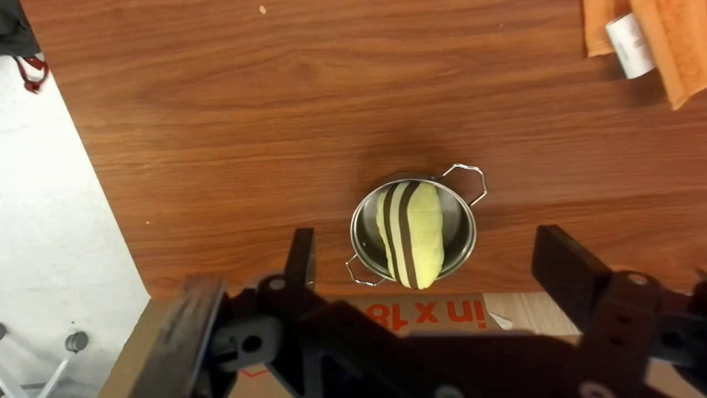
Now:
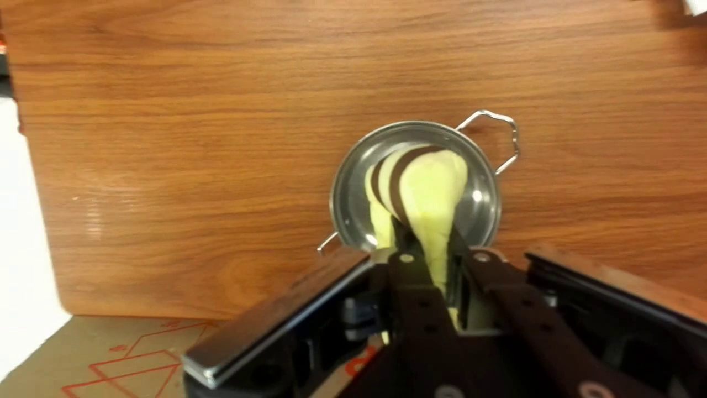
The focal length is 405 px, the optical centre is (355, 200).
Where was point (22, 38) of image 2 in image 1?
[81, 107]
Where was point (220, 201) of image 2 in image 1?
[262, 219]
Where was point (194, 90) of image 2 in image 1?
[231, 141]
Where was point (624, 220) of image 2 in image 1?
[570, 220]
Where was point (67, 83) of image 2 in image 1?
[125, 139]
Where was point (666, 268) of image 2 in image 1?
[600, 250]
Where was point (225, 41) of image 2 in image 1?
[252, 103]
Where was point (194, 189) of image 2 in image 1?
[240, 212]
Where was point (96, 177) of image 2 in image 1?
[161, 207]
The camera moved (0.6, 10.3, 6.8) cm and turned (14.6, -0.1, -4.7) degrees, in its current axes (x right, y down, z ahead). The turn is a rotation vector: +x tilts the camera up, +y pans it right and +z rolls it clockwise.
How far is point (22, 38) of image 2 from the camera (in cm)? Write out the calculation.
In image 1: (81, 107)
Lens distortion: small
With the camera's turn undone = (81, 107) rotated by (-14.6, 0.1, 4.7) degrees = (95, 190)
Parallax in y = 190 - 38 = 152 px
Pixels from centre = 190 - 200 = -10 px
Depth = (focal length × move down - pixels from centre × move ahead) / parallax = (405 × 10.3 - (-10) × 6.8) / 152 = (4171.5 - (-68)) / 152 = 4239.5 / 152 = 27.9 cm
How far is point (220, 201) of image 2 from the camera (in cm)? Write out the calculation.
In image 1: (262, 219)
Lens distortion: small
With the camera's turn undone = (262, 219) rotated by (-14.6, 0.1, 4.7) degrees = (253, 318)
Parallax in y = 318 - 201 = 117 px
Pixels from centre = 318 - 200 = 118 px
Depth = (focal length × move down - pixels from centre × move ahead) / parallax = (405 × 10.3 - 118 × 6.8) / 117 = (4171.5 - 802.4) / 117 = 3369.1 / 117 = 28.8 cm
